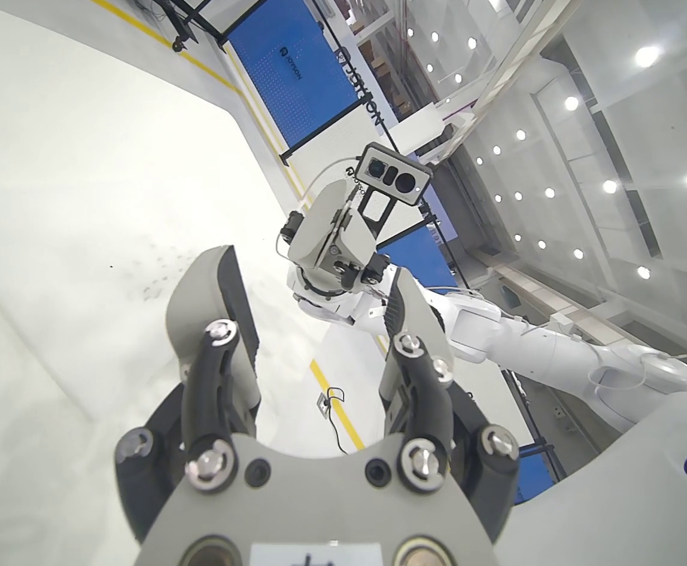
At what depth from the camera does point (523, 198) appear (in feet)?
19.756

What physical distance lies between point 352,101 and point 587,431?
6.295m

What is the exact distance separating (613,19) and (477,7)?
2473 mm

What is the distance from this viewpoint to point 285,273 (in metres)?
0.611

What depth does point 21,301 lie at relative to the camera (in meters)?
0.185

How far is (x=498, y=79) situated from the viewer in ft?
14.665

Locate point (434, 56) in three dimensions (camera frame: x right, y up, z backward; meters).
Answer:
(1.991, 4.912, -5.999)

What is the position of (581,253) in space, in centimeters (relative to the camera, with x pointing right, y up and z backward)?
(443.5, 55.4, -539.6)

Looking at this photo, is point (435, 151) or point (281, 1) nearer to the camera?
point (281, 1)

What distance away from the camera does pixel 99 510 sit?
18.4cm

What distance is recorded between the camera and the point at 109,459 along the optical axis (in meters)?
0.204

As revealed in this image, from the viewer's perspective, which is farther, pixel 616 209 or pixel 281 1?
pixel 616 209

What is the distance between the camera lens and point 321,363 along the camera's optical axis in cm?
215.1

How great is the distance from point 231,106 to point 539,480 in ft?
17.137

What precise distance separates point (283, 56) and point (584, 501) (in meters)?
3.873

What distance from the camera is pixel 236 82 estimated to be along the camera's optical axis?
2.953 meters

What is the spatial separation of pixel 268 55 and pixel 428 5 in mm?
4465

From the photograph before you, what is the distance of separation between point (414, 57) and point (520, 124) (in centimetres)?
284.2

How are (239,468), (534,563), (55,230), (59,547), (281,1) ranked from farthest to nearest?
(281,1), (534,563), (55,230), (59,547), (239,468)

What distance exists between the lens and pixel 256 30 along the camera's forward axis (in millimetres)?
2895

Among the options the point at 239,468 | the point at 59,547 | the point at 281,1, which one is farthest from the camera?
the point at 281,1

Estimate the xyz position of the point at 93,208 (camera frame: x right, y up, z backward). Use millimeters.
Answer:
(-255, 76, -265)
